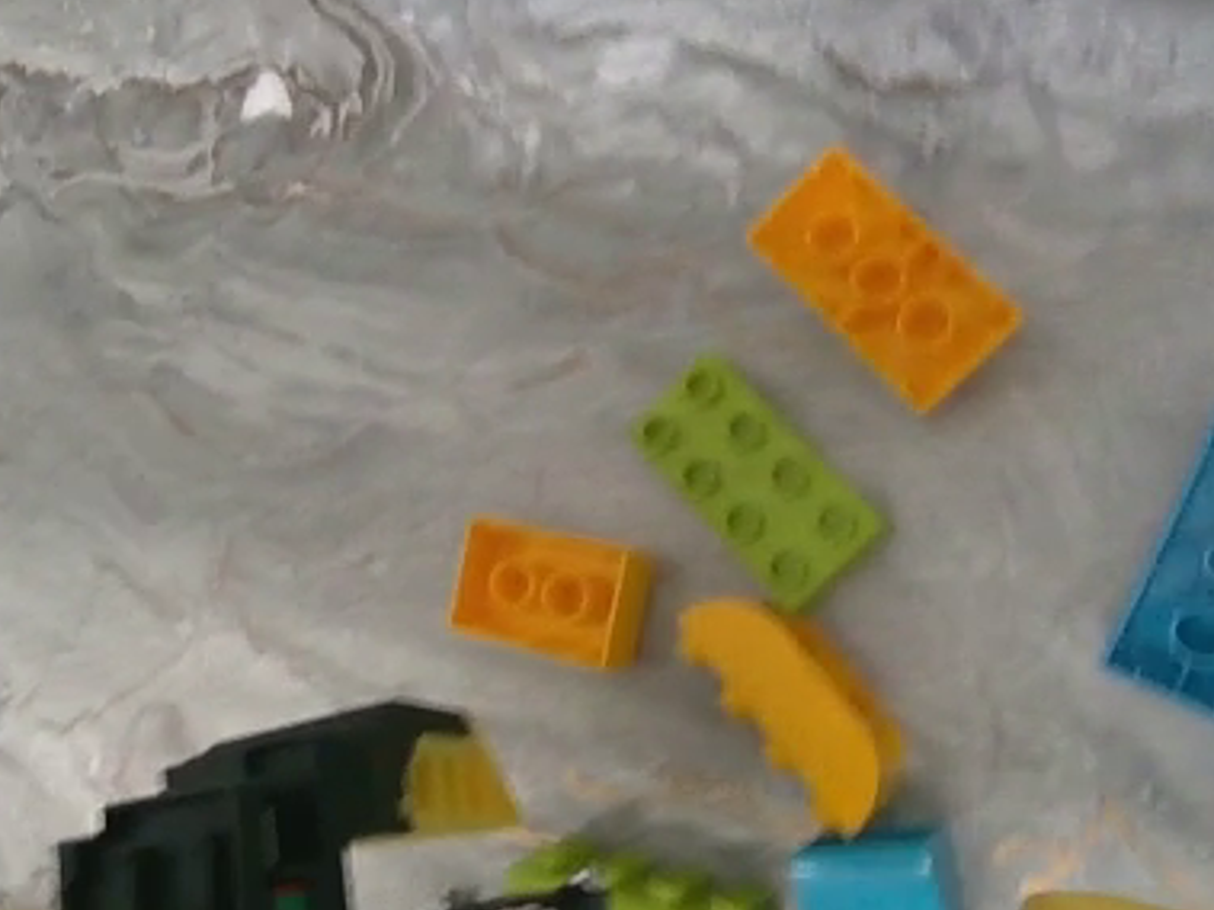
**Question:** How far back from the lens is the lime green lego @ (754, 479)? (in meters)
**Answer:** 0.309

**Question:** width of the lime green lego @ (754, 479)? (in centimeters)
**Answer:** 3.1

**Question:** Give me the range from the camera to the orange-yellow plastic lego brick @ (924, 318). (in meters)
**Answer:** 0.293

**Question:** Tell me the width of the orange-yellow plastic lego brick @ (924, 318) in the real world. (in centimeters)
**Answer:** 3.1

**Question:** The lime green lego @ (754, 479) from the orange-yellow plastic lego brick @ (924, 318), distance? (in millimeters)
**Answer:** 55

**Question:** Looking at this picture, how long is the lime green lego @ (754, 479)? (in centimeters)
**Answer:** 6.2

